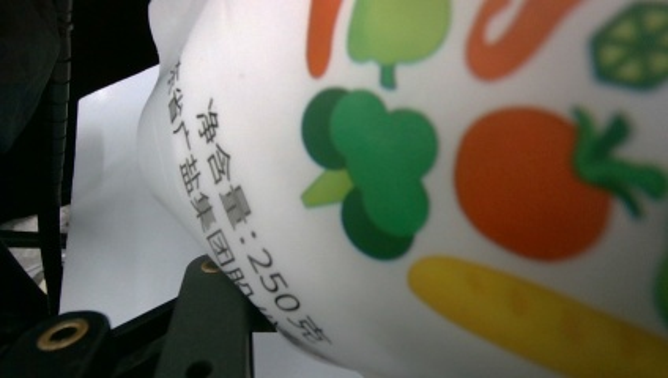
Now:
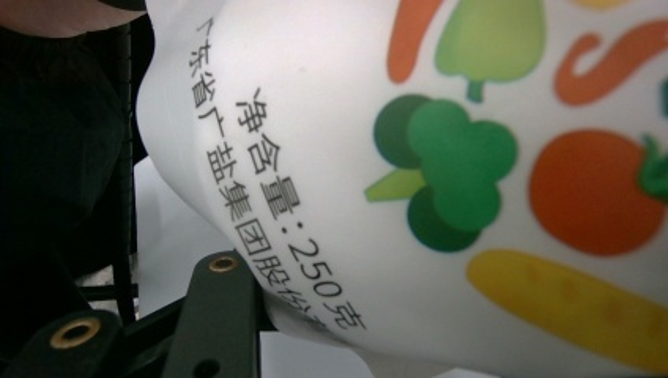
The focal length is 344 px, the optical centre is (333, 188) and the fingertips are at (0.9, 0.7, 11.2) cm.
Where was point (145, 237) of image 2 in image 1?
[82, 179]
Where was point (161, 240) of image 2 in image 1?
[101, 183]
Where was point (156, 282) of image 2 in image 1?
[89, 232]
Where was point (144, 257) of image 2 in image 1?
[77, 201]
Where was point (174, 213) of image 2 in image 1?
[119, 157]
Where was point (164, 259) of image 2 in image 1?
[102, 206]
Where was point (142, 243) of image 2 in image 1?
[78, 185]
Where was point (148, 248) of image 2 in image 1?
[84, 191]
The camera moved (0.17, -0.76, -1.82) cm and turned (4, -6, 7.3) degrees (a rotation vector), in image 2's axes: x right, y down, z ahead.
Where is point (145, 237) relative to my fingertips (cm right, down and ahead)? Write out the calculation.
Same point in image 1: (82, 179)
Lens distortion: small, but there's too little parallax to triangulate reliably
Depth by eye ≈ 27.5 cm
Right of the camera = (x - centre x) × depth / focal length = (145 - 333) × 27.5 / 344 = -15.0 cm
Down from the camera = (y - centre y) × depth / focal length = (237 - 188) × 27.5 / 344 = 3.9 cm
Offset = (right, down, depth) - fingertips = (-15.0, 3.9, 27.5) - (0.9, 0.7, 11.2) = (-15.9, 3.2, 16.3) cm
If I closed now, would that point be between the fingertips? no
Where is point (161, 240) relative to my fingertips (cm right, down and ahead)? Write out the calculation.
Same point in image 1: (101, 183)
Lens distortion: small
With the camera's turn undone = (101, 183) rotated by (-4, 6, -7.3) degrees = (152, 232)
Disparity in x = 152 - 161 = -9 px, too small to triangulate
Depth by eye ≈ 26.2 cm
Right of the camera = (x - centre x) × depth / focal length = (161 - 333) × 26.2 / 344 = -13.1 cm
Down from the camera = (y - centre y) × depth / focal length = (240 - 188) × 26.2 / 344 = 4.0 cm
Offset = (right, down, depth) - fingertips = (-13.1, 4.0, 26.2) - (0.9, 0.7, 11.2) = (-14.0, 3.3, 15.0) cm
If I closed now, would that point be between the fingertips? no
